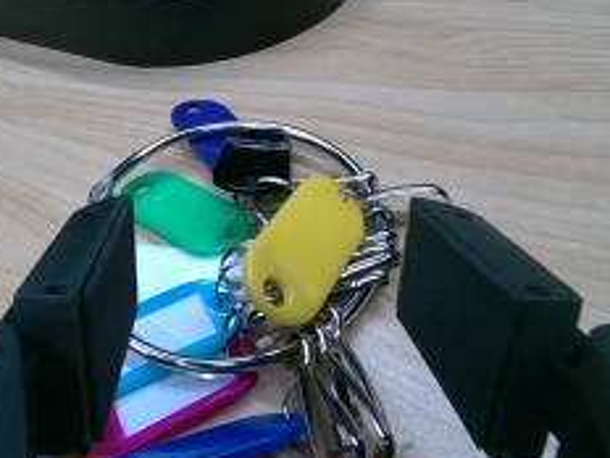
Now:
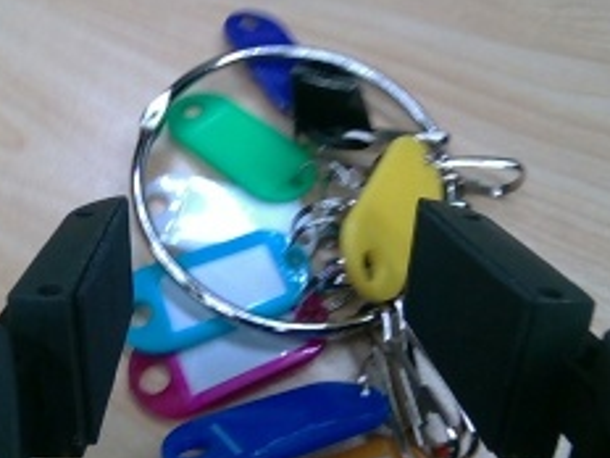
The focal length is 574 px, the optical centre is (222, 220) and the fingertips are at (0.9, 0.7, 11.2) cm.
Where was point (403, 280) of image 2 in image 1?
[320, 302]
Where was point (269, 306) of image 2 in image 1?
[200, 346]
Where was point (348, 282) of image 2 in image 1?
[264, 313]
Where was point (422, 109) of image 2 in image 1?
[350, 156]
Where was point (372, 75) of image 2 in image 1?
[305, 135]
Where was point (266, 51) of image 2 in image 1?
[205, 127]
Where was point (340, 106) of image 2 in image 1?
[266, 162]
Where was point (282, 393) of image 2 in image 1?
[212, 428]
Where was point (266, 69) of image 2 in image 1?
[207, 144]
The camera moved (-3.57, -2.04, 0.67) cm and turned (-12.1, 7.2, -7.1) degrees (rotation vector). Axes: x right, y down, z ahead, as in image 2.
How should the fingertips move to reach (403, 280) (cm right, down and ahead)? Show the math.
Same point in image 1: (320, 302)
Lens distortion: small
Without the rotation = (320, 302) rotated by (12.1, -7.2, 7.1) degrees = (243, 187)
Disparity in x = 243 − 403 = -160 px
Pixels from centre = 243 − 222 = 21 px
Depth = (focal length × move right − pixels from centre × move ahead) ÷ disparity = (574 × (-3.57) − 21 × 0.67) ÷ (-160) = (-2049.18 − 14.07) ÷ (-160) = -2063.25 ÷ (-160) = 12.9 cm
Right of the camera = (x − centre x) × depth ÷ focal length = (403 − 222) × 12.9 ÷ 574 = 4.1 cm
Down from the camera = (y − centre y) × depth ÷ focal length = (280 − 220) × 12.9 ÷ 574 = 1.3 cm
From the fingertips = (right, down, depth) − fingertips = (4.1, 1.3, 12.9) − (0.9, 0.7, 11.2) = (3.2, 0.6, 1.7) cm
Is that point where the fingertips would close? maybe
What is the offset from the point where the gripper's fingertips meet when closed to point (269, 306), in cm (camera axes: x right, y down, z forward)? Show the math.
Same point in image 1: (200, 346)
Lens distortion: small
Without the rotation = (200, 346) rotated by (12.1, -7.2, 7.1) degrees = (120, 216)
Disparity in x = 120 − 269 = -149 px
Pixels from centre = 120 − 222 = -102 px
Depth = (focal length × move right − pixels from centre × move ahead) ÷ disparity = (574 × (-3.57) − (-102) × 0.67) ÷ (-149) = (-2049.18 − (-68.34)) ÷ (-149) = -1980.84 ÷ (-149) = 13.3 cm
Right of the camera = (x − centre x) × depth ÷ focal length = (269 − 222) × 13.3 ÷ 574 = 1.1 cm
Down from the camera = (y − centre y) × depth ÷ focal length = (306 − 220) × 13.3 ÷ 574 = 2.0 cm
From the fingertips = (right, down, depth) − fingertips = (1.1, 2.0, 13.3) − (0.9, 0.7, 11.2) = (0.2, 1.3, 2.1) cm
Is that point where the fingertips would close? no
